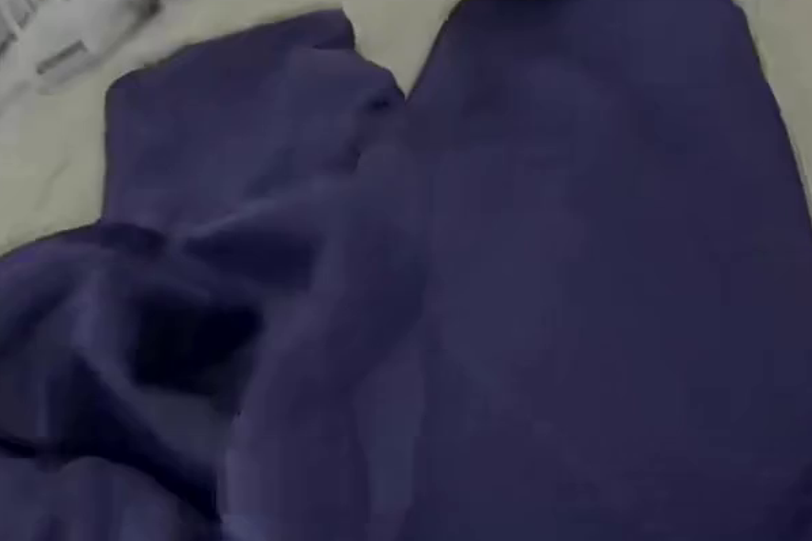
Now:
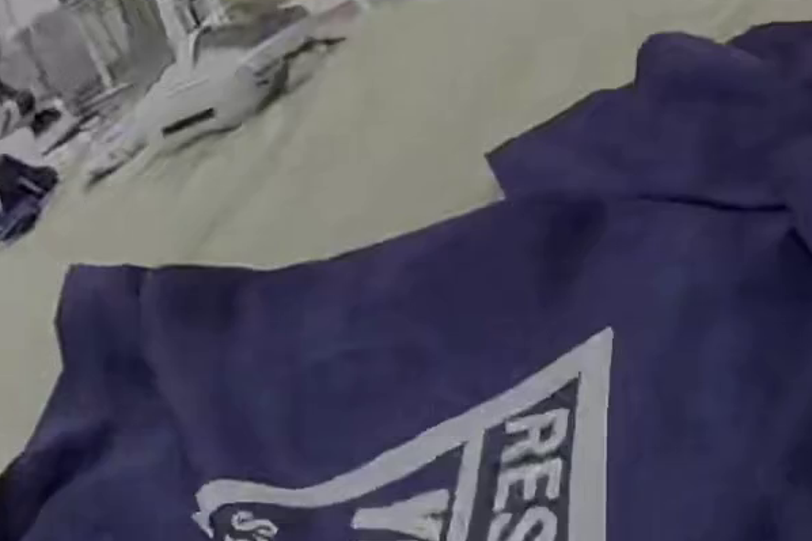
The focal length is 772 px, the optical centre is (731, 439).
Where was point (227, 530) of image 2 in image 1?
moved
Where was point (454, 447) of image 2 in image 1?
moved
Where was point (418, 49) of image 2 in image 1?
out of view
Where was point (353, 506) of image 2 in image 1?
moved
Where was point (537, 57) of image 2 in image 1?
out of view
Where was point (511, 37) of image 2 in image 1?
out of view
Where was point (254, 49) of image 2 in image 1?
out of view
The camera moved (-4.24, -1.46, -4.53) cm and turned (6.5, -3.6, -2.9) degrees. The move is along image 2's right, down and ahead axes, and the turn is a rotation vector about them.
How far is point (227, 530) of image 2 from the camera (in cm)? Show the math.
Match in image 1: it moved, so can't triangulate
Depth: about 27.0 cm
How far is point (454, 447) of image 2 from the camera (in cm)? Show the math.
Match in image 1: it moved, so can't triangulate
Depth: about 28.7 cm
